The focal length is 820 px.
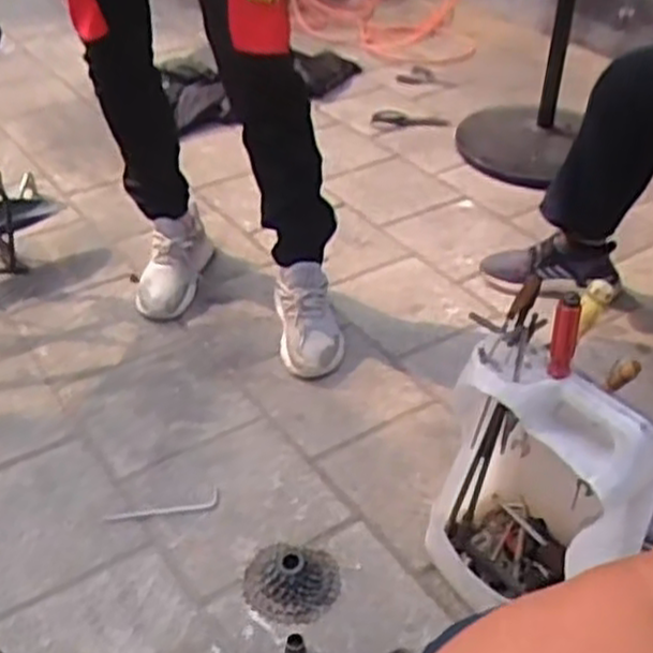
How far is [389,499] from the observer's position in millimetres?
1190

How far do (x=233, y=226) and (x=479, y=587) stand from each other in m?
1.350

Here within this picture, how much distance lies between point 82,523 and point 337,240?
3.544ft

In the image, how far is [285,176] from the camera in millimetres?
1484

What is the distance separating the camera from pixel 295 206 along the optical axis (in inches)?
59.85

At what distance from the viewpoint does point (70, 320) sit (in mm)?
1609

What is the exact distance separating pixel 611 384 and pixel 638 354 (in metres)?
0.868

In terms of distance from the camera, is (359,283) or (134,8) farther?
(359,283)

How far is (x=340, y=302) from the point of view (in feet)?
5.593

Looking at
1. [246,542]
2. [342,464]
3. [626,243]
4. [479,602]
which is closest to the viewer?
[479,602]

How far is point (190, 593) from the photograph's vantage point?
1.023 meters

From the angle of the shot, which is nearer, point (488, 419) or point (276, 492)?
point (488, 419)

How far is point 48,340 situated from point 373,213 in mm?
1088

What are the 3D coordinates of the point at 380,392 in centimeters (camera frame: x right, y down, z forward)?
(9.3, 11.5, 141.3)

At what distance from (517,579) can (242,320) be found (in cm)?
80.0

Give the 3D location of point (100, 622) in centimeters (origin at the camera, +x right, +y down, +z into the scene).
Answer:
(-27.5, 35.9, 99.1)

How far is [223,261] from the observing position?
183.3cm

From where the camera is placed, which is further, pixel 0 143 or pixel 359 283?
pixel 0 143

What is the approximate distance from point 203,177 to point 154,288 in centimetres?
98.6

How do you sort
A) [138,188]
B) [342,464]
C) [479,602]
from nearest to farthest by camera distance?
[479,602], [342,464], [138,188]

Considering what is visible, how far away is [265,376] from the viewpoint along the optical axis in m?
1.425

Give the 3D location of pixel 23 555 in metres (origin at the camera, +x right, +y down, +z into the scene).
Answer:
(-0.400, 0.302, 1.080)

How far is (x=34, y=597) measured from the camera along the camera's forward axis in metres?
1.030
